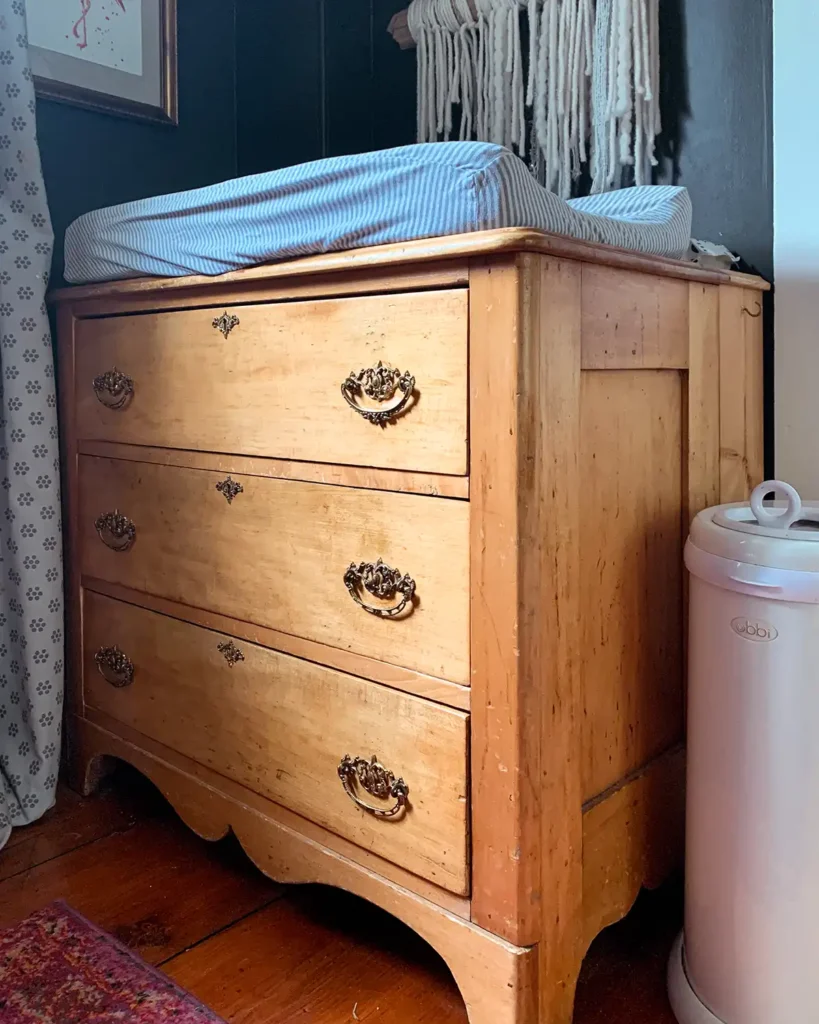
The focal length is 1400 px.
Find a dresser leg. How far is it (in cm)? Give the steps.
Position in the image: (84, 761)
Endpoints: (71, 717), (94, 792)
Apparent size = sqrt((94 - 71)^2 + (792 - 717)^2) = 78 px
True size: about 13.6 cm
Distance = focal length * true size / apparent size = 1400 * 13.6 / 78 = 244.1 cm
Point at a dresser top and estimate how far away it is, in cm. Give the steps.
Position in the image: (413, 258)
Endpoints: (49, 299), (761, 279)
Apparent size = sqrt((761 - 49)^2 + (299 - 279)^2) = 712 px
True size: about 89.1 cm
Distance = focal length * true size / apparent size = 1400 * 89.1 / 712 = 175.2 cm
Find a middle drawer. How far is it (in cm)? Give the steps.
Position in the image: (288, 557)
Endpoints: (82, 508), (466, 600)
Apparent size = sqrt((466 - 82)^2 + (600 - 508)^2) = 395 px
True size: about 55.1 cm
Distance = focal length * true size / apparent size = 1400 * 55.1 / 395 = 195.3 cm
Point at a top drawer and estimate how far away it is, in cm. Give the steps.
Position in the image: (284, 379)
Endpoints: (78, 379), (465, 382)
Apparent size = sqrt((465 - 78)^2 + (382 - 379)^2) = 387 px
True size: about 53.2 cm
Distance = focal length * true size / apparent size = 1400 * 53.2 / 387 = 192.5 cm
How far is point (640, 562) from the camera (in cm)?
186.6
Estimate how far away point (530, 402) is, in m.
1.66
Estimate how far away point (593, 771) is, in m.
1.81
